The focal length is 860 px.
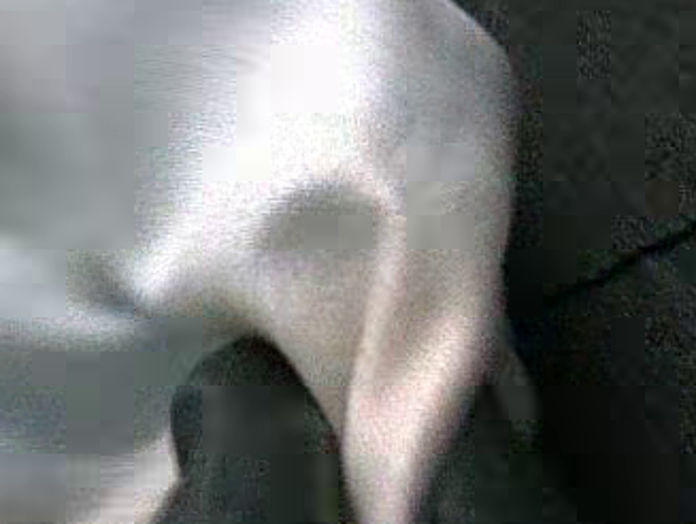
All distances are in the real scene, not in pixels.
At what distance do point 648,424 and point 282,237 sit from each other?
20.0 cm

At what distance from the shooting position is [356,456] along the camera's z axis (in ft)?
0.22

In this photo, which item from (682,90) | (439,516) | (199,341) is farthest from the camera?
(682,90)

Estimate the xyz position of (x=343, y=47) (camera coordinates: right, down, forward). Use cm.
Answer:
(-0.1, -2.0, 8.7)

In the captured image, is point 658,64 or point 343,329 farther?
point 658,64

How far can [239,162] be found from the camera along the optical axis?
84mm

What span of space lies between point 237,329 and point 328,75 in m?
0.03

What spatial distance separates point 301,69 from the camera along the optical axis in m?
0.09

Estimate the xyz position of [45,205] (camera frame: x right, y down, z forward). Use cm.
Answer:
(-3.2, -0.6, 9.1)

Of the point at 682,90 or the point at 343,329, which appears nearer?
the point at 343,329

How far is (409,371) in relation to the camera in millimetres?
71

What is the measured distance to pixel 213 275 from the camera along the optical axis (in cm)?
8.1

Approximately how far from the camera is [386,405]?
0.227 feet

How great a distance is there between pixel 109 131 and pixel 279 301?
0.093ft

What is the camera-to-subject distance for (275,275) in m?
0.08

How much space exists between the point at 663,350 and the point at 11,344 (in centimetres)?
20.2

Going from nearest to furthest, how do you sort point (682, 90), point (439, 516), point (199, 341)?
1. point (439, 516)
2. point (199, 341)
3. point (682, 90)

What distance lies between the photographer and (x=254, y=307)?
3.08 inches

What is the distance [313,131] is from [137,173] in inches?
0.77

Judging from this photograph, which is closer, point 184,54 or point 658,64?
point 184,54

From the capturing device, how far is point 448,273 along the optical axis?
7.5 centimetres

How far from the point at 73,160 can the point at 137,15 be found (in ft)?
0.05

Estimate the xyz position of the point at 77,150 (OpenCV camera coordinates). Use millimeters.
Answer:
(-28, -12, 90)
